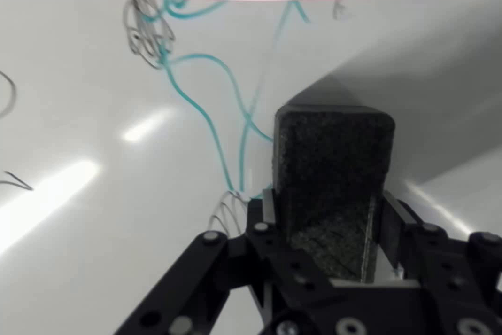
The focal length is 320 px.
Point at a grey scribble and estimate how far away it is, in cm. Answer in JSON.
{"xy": [145, 39], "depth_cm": 15.5}
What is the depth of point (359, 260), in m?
0.153
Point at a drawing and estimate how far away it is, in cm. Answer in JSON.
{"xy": [3, 113], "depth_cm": 16.5}
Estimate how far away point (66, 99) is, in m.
0.164
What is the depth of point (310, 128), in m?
0.135
